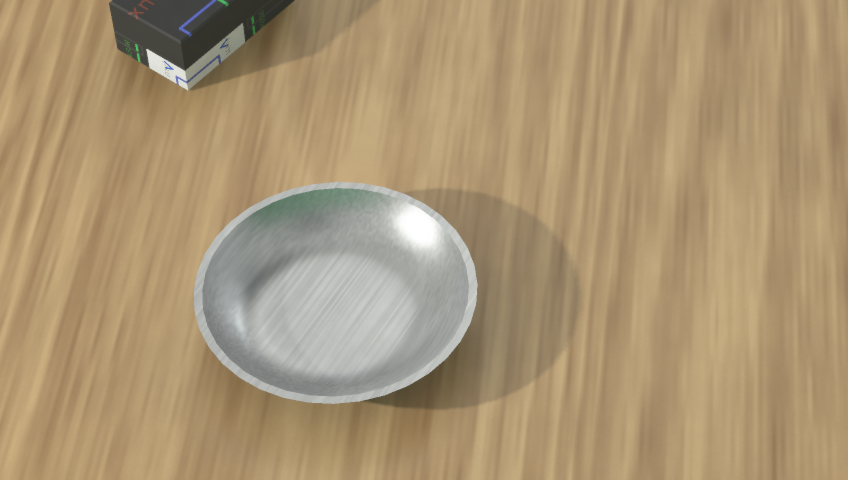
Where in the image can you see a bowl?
[335,292]

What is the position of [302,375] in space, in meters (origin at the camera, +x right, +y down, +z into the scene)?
(-0.042, 0.047, 0.680)

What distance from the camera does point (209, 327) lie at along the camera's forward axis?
678mm

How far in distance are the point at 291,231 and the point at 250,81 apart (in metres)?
0.09

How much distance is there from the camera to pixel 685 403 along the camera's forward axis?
26.59 inches

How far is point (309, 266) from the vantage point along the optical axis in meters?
0.71

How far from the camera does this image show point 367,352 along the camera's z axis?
0.69 meters

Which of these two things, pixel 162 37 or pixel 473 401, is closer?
pixel 473 401

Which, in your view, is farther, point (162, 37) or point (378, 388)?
point (162, 37)

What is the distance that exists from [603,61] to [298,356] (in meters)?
0.19

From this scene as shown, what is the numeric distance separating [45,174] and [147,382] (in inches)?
4.35

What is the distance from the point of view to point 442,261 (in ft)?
2.31

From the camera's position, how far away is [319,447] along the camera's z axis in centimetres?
66.6

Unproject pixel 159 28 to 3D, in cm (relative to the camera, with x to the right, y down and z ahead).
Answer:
(-10.3, -8.3, 76.1)

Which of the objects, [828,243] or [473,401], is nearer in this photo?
[473,401]

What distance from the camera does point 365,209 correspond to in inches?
28.29

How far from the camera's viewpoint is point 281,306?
2.299 ft

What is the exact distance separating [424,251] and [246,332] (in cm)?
7.2
